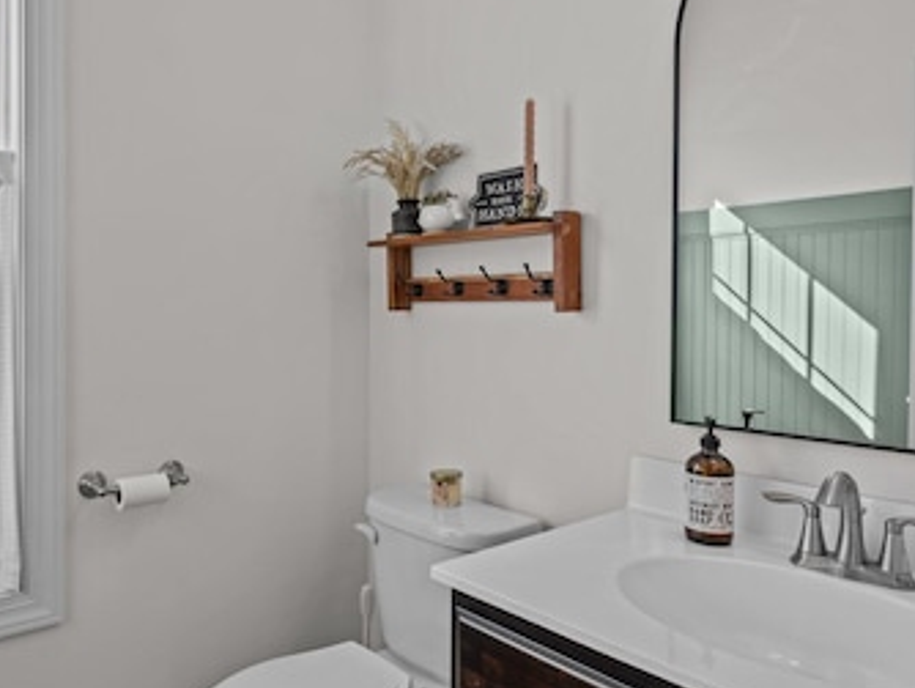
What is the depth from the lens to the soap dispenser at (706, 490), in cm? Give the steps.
Edges: (710, 418), (709, 546)
Real size across the view ≈ 21.7 cm
Apparent size = √((710 - 709)² + (546 - 418)²) = 128 px
Focal length ≈ 790 px
Distance from the camera = focal length × real size / apparent size = 790 × 21.7 / 128 = 133.9 cm
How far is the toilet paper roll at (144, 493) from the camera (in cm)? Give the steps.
Edges: (116, 499), (172, 487)
Real size across the view ≈ 13.1 cm
Apparent size = √((172 - 116)² + (499 - 487)²) = 57 px
Distance from the camera = focal length × real size / apparent size = 790 × 13.1 / 57 = 181.6 cm
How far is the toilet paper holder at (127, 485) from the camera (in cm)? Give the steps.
Edges: (78, 493), (190, 478)
Real size across the view ≈ 25.6 cm
Apparent size = √((190 - 78)² + (493 - 478)²) = 113 px
Distance from the camera = focal length × real size / apparent size = 790 × 25.6 / 113 = 179.0 cm
